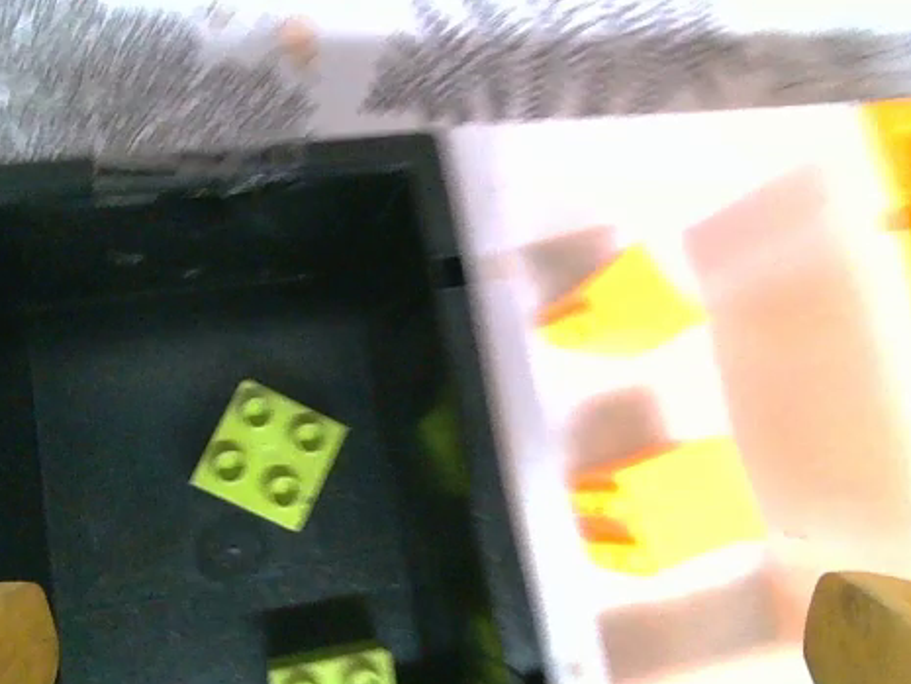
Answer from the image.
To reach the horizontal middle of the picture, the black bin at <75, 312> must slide right.
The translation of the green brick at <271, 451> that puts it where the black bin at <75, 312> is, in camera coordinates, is 6.0 cm to the left, 3.8 cm up and 1.4 cm forward.
